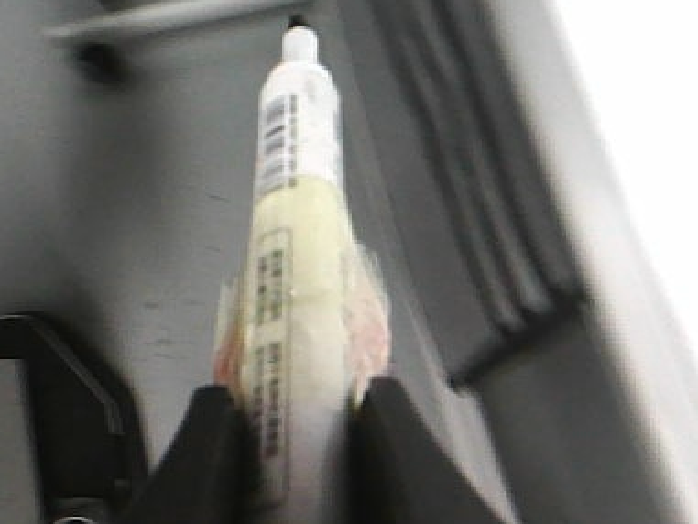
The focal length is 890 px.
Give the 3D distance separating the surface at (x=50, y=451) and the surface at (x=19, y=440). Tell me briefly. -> ~7.0 cm
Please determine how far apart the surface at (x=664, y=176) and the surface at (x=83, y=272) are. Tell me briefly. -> roughly 94.1 cm
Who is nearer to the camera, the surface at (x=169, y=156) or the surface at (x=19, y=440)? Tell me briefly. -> That would be the surface at (x=19, y=440).
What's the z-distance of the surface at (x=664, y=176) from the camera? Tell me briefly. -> It's roughly 26.8 cm from the lens.
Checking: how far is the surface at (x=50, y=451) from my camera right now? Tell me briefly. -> About 90.1 cm from the camera.
